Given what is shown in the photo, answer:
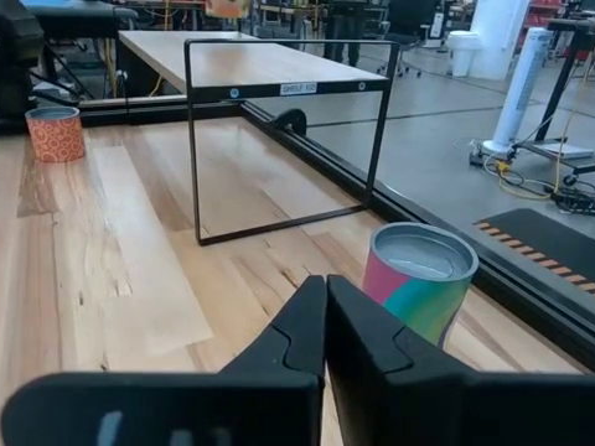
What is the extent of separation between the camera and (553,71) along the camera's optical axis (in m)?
3.380

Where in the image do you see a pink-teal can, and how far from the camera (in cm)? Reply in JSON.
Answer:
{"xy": [418, 279], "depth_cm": 22.3}

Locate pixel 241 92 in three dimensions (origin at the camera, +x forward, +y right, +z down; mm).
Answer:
(329, -46, -107)

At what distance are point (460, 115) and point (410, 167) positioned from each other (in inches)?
62.48

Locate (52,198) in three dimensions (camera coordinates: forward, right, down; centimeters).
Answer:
(44.0, -27.2, -2.7)

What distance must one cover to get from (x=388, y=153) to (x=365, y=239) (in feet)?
8.811

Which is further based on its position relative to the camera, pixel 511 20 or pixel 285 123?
pixel 511 20

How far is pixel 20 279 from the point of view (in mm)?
323

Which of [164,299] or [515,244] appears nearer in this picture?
[164,299]

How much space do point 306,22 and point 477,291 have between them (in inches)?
171.46

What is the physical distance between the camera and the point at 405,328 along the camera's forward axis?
0.243ft

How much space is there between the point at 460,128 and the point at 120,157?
11.689 ft

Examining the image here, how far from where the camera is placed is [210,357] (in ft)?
0.882

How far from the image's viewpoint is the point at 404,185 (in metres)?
2.506

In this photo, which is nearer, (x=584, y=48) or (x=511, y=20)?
(x=584, y=48)

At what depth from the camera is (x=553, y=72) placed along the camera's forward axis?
3.381 meters

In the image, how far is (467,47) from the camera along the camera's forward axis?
3.864 meters

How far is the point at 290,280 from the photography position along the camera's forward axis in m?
0.347
